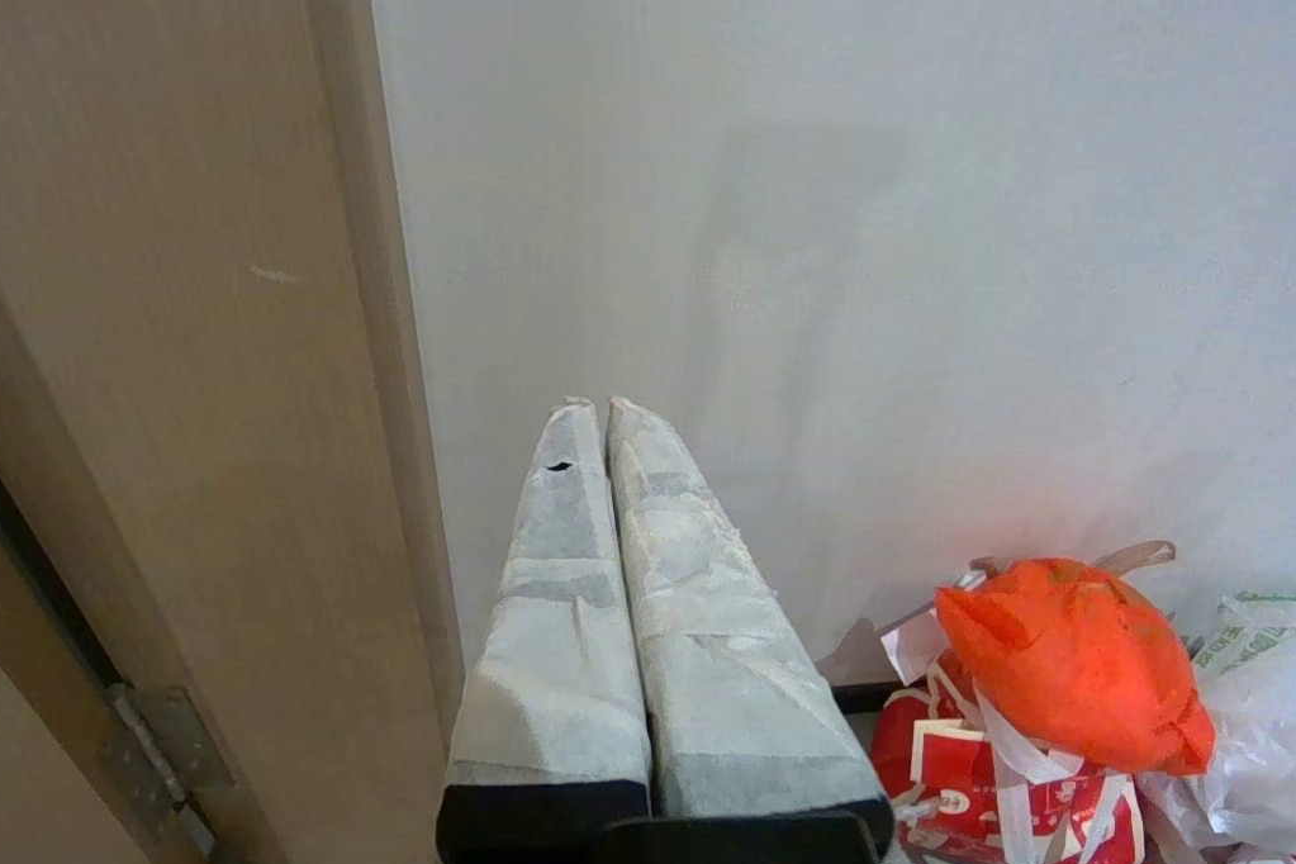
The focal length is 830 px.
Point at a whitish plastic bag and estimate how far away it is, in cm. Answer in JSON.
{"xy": [1263, 802], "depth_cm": 74.5}
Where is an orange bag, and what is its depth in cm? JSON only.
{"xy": [1066, 644], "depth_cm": 68.6}
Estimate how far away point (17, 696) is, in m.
0.522
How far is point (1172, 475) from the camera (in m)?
0.772
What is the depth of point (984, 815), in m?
0.730
